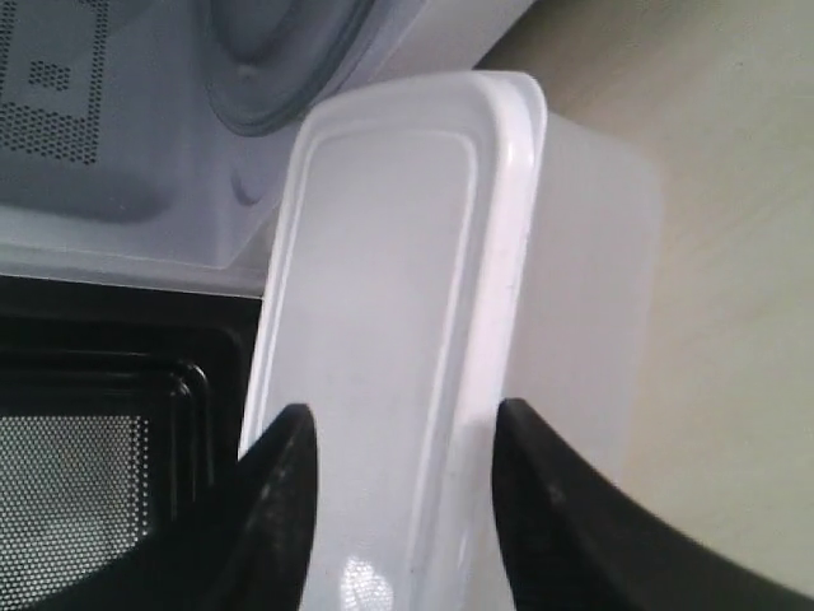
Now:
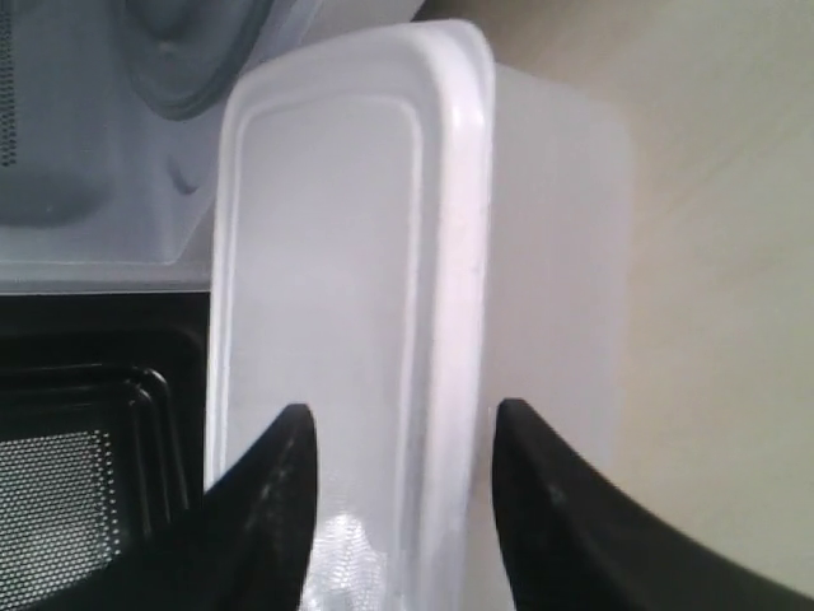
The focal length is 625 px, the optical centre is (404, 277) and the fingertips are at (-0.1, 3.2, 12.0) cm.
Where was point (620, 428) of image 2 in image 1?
[629, 445]
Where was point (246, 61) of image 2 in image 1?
[322, 90]
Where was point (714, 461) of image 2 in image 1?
[713, 478]
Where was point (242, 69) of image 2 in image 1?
[318, 96]
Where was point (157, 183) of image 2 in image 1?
[219, 193]
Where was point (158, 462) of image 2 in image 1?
[190, 453]
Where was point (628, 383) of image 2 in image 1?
[640, 405]
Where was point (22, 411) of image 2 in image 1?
[68, 391]
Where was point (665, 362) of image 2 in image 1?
[676, 388]
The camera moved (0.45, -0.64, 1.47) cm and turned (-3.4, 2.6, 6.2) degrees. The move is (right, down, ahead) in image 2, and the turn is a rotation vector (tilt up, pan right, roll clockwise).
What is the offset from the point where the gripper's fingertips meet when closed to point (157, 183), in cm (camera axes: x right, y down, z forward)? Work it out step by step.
Same point in image 1: (219, 193)
Lens distortion: small
With the camera's turn undone = (219, 193) rotated by (3.4, -2.6, -6.2) degrees = (176, 176)
Shift in x = 176 − 157 = 19 px
Pixels from centre = 176 − 404 = -228 px
Depth = (focal length × move right − pixels from centre × move ahead) ÷ shift = (625 × 0.45 − (-228) × 1.47) ÷ 19 = (281.25 − (-335.16)) ÷ 19 = 616.41 ÷ 19 = 32.4 cm
Right of the camera = (x − centre x) × depth ÷ focal length = (157 − 404) × 32.4 ÷ 625 = -12.8 cm
Down from the camera = (y − centre y) × depth ÷ focal length = (183 − 277) × 32.4 ÷ 625 = -4.9 cm
Offset = (right, down, depth) − fingertips = (-12.8, -4.9, 32.4) − (-0.1, 3.2, 12.0) = (-12.7, -8.1, 20.4) cm
Is that point where the fingertips would close? no
